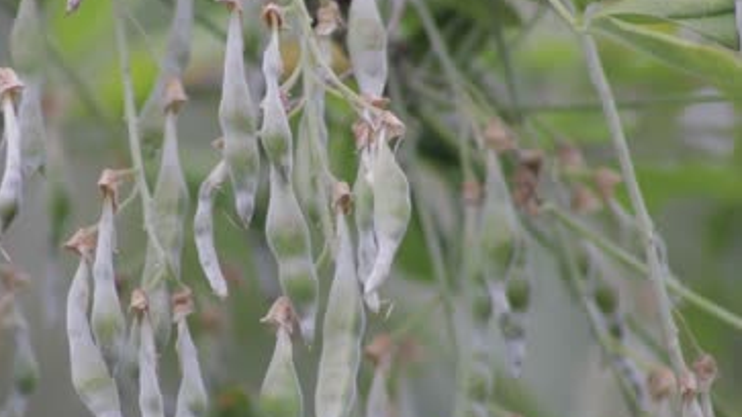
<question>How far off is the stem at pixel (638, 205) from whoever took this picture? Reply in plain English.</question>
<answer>The range from the camera to the stem at pixel (638, 205) is 24in.</answer>
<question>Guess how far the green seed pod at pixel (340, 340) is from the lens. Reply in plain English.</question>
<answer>Looking through the camera, the green seed pod at pixel (340, 340) is about 23in away.</answer>
